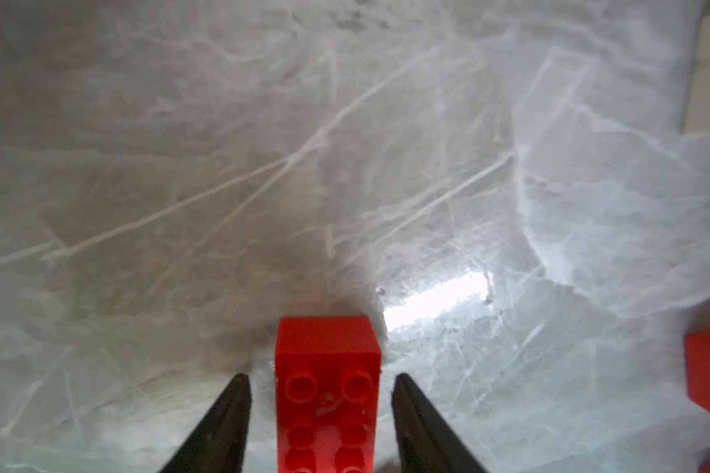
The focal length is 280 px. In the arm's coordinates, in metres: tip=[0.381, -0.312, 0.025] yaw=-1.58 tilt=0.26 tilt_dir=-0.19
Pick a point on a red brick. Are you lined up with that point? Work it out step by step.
Red brick: at (327, 401)
Spot straight below the gripper: (320, 393)
Gap right in the image ≈ 0.001 m
Gap up in the image ≈ 0.005 m (measured in the arm's xy plane; from this camera angle, the point appears below the landing spot)
Image right, in the arm's axes = (cos(yaw), sin(yaw)) = (cos(-1.58), sin(-1.58)) = (-0.009, -1.000)
Image up, in the arm's axes = (-sin(yaw), cos(yaw)) = (1.000, -0.009)
Move = gap right × image right + gap up × image up = 0.001 × (-0.009, -1.000) + 0.005 × (1.000, -0.009) = (0.005, -0.001) m
Goal = tip + move = (0.381, -0.312) + (0.005, -0.001) = (0.386, -0.313) m
Length of the move = √(0.005² + (-0.001)²) = 0.005 m
Lined up (within 0.02 m)? 0.005 < 0.02, so yes
